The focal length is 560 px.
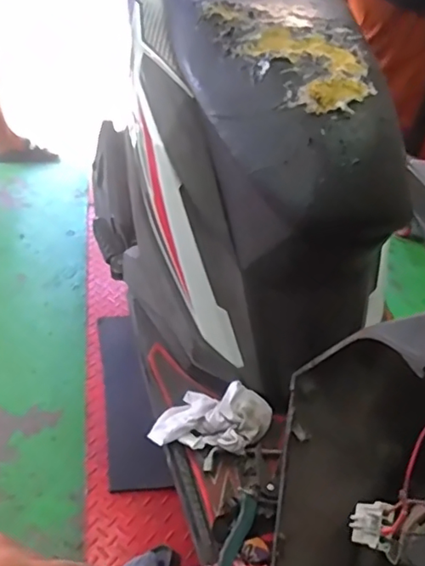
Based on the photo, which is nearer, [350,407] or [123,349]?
[350,407]

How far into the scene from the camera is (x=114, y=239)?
937mm

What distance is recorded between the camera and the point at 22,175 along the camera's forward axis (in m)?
2.37

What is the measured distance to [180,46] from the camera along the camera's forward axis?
76.0 centimetres

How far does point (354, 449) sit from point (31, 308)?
133.0cm

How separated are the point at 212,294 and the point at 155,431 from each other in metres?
0.20

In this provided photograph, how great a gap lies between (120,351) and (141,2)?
82.2 centimetres

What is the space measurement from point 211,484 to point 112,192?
2.348 ft

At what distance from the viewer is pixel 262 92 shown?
2.104ft

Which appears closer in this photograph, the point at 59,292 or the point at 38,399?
the point at 38,399

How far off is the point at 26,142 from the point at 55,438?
1.62 meters

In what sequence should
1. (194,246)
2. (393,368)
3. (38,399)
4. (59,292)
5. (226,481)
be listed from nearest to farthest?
(393,368), (226,481), (194,246), (38,399), (59,292)

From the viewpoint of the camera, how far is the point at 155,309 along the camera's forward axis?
843mm

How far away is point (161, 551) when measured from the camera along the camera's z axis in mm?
872

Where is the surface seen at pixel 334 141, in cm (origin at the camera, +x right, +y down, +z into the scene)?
(12.5, -14.6, 58.9)

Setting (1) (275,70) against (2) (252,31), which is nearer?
(1) (275,70)

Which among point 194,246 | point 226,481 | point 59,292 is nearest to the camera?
point 226,481

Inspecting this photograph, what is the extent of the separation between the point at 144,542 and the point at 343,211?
0.67 m

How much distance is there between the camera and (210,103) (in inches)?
27.43

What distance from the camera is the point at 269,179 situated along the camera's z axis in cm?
61.3

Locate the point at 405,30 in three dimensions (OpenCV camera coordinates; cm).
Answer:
(49.7, -65.2, 149.5)

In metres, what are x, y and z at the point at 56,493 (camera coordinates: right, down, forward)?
(-0.323, 0.436, 1.141)

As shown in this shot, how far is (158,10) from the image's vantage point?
2.870 feet
